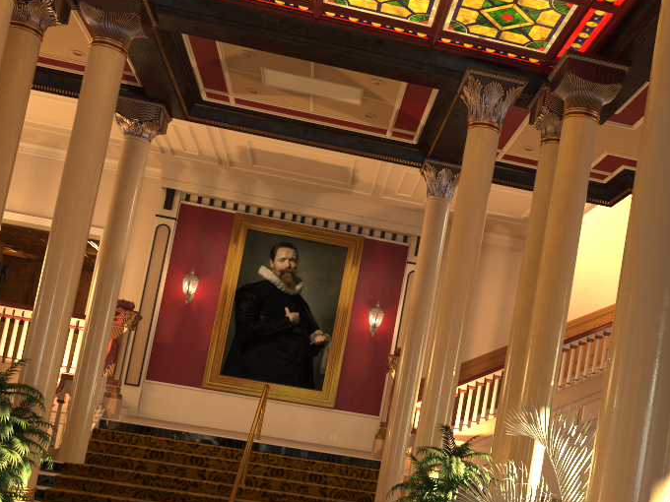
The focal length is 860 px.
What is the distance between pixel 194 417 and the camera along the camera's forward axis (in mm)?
16464

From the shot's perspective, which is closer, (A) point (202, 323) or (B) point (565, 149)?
(B) point (565, 149)

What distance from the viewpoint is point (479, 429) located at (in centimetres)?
1307

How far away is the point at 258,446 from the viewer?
12.7 meters

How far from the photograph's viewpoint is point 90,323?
11900mm

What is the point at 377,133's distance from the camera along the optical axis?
502 inches

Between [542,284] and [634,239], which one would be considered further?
[542,284]

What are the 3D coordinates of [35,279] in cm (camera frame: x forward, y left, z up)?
(2252, 734, -77)

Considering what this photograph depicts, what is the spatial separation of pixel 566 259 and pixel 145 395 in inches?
414

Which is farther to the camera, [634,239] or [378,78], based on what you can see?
[378,78]

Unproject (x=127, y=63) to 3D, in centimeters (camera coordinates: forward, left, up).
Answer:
(1210, 270, 241)

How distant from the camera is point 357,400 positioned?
16662 millimetres

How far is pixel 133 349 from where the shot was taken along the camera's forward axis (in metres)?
16.6

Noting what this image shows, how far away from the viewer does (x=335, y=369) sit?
54.8ft

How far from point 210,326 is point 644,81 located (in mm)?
10337

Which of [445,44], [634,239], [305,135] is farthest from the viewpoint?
[305,135]

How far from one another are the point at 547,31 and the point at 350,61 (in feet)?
7.21

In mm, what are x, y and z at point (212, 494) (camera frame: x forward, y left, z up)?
(11446, 1598, -3259)

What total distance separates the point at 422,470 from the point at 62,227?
427 centimetres

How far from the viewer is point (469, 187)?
9.14m

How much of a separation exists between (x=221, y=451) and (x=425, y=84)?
5.96 metres

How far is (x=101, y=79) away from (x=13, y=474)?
13.0 ft

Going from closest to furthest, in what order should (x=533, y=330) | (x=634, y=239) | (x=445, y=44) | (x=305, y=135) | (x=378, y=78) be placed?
(x=634, y=239)
(x=533, y=330)
(x=445, y=44)
(x=378, y=78)
(x=305, y=135)
